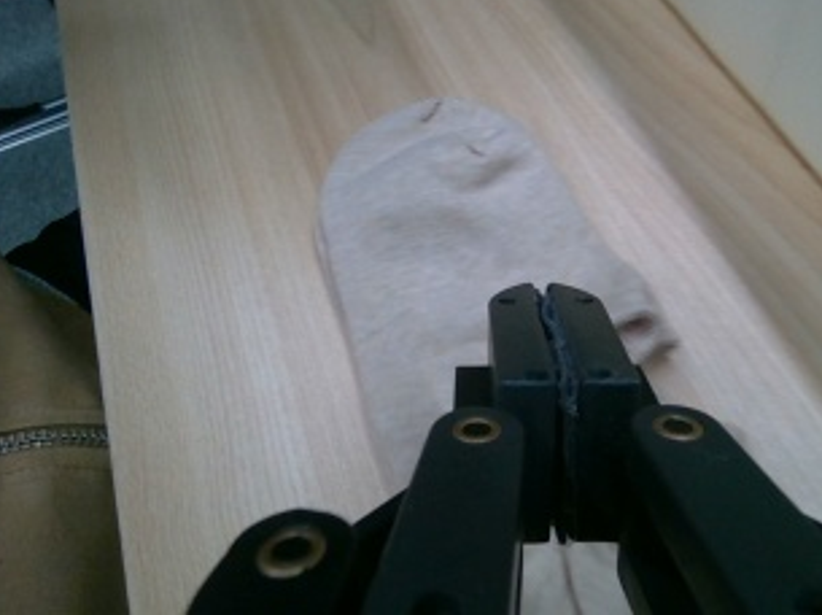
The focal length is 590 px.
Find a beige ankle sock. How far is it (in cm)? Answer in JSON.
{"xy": [435, 225], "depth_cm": 19.4}
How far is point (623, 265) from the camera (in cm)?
18.1
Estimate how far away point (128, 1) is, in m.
0.271
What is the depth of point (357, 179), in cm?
20.8
